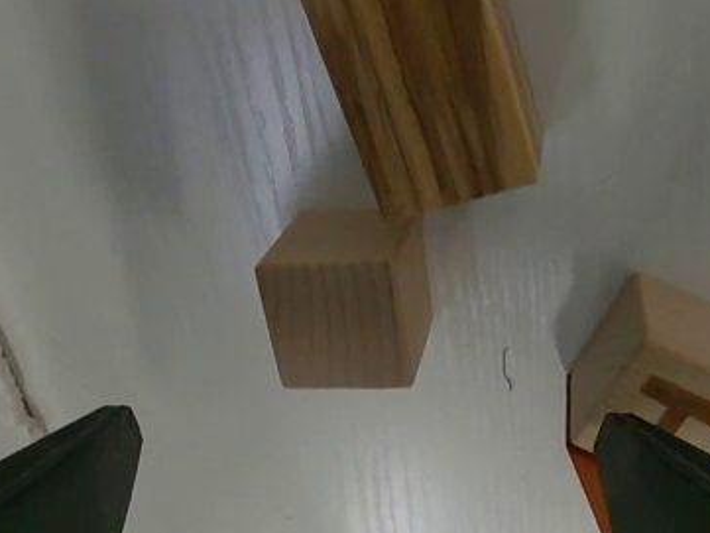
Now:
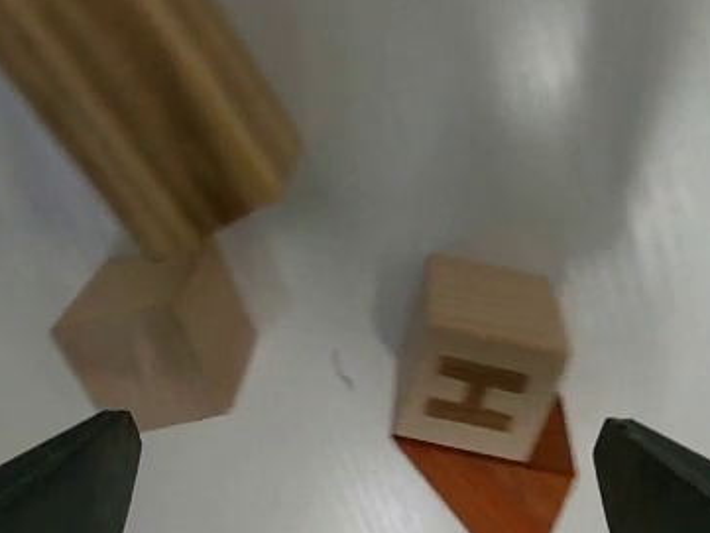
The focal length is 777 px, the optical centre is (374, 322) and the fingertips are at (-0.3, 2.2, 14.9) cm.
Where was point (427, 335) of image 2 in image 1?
[638, 352]
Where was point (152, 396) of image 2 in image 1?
[337, 355]
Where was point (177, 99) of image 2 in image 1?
[469, 65]
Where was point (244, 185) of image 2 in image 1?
[508, 164]
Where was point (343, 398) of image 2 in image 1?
[504, 397]
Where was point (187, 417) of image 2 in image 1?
[366, 384]
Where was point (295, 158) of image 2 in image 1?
[540, 150]
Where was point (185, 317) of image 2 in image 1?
[397, 281]
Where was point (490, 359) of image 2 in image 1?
[699, 388]
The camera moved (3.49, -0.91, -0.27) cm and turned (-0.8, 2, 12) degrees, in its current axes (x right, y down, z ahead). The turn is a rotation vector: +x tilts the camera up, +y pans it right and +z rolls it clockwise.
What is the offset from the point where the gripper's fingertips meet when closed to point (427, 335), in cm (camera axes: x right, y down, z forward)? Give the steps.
Same point in image 1: (638, 352)
Lens distortion: small
Without the rotation = (638, 352) rotated by (0.8, -2, -12) degrees = (608, 289)
Shift in x = 608 - 427 = 181 px
Pixels from centre = 608 - 374 = 234 px
Depth = (focal length × move right - pixels from centre × move ahead) / shift = (777 × 3.49 - 234 × (-0.27)) / 181 = (2711.73 - (-63.18)) / 181 = 2774.91 / 181 = 15.3 cm
Right of the camera = (x - centre x) × depth / focal length = (427 - 374) × 15.3 / 777 = 1.0 cm
Down from the camera = (y - centre y) × depth / focal length = (335 - 322) × 15.3 / 777 = 0.3 cm
From the fingertips = (right, down, depth) - fingertips = (1.0, 0.3, 15.3) - (-0.3, 2.2, 14.9) = (1.3, -1.9, 0.4) cm
Between the fingers? no
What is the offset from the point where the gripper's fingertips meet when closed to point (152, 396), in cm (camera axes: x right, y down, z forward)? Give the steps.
Same point in image 1: (337, 355)
Lens distortion: small
Without the rotation = (337, 355) rotated by (0.8, -2, -12) degrees = (317, 354)
Shift in x = 317 - 152 = 165 px
Pixels from centre = 317 - 374 = -57 px
Depth = (focal length × move right - pixels from centre × move ahead) / shift = (777 × 3.49 - (-57) × (-0.27)) / 165 = (2711.73 - 15.39) / 165 = 2696.34 / 165 = 16.3 cm
Right of the camera = (x - centre x) × depth / focal length = (152 - 374) × 16.3 / 777 = -4.7 cm
Down from the camera = (y - centre y) × depth / focal length = (396 - 322) × 16.3 / 777 = 1.6 cm
From the fingertips = (right, down, depth) - fingertips = (-4.7, 1.6, 16.3) - (-0.3, 2.2, 14.9) = (-4.4, -0.6, 1.4) cm
Between the fingers? maybe
